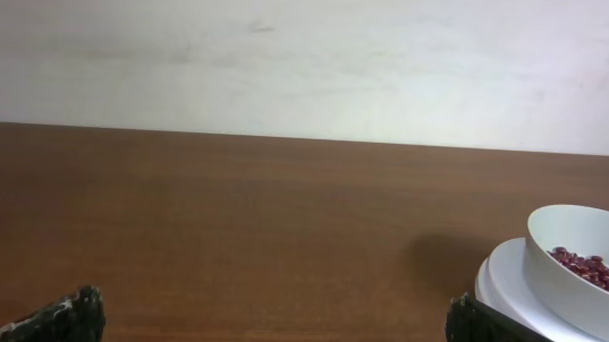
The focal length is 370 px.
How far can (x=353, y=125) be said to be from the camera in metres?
0.624

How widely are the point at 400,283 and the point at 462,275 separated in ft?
0.215

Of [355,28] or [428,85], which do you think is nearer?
[355,28]

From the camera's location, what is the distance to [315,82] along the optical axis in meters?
0.588

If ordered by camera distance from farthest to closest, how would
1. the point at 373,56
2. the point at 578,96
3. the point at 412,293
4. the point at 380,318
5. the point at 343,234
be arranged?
1. the point at 578,96
2. the point at 373,56
3. the point at 343,234
4. the point at 412,293
5. the point at 380,318

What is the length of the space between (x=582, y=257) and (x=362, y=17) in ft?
1.318

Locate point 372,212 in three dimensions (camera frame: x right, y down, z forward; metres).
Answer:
(0.081, 0.050, 0.448)

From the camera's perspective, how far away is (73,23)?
533 millimetres

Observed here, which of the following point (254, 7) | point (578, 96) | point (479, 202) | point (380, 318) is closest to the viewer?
point (380, 318)

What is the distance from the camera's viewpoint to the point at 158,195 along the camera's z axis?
43.8 cm

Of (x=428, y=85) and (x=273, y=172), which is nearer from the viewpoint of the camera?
(x=273, y=172)

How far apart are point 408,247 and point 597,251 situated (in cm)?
15.6

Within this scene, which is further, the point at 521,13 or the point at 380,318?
the point at 521,13

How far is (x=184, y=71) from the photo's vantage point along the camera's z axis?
573 millimetres

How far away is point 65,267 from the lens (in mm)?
321

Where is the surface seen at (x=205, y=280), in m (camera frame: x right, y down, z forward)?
(-0.090, 0.099, 0.325)

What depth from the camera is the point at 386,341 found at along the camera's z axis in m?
0.287

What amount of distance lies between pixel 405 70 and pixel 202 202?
1.212 feet

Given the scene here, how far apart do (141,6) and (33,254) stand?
375mm

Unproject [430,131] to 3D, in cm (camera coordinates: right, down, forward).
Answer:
(21.0, -6.5, 63.5)

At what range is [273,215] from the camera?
42.3 centimetres

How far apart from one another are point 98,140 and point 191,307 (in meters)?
0.384

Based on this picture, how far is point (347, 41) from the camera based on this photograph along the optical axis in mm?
561
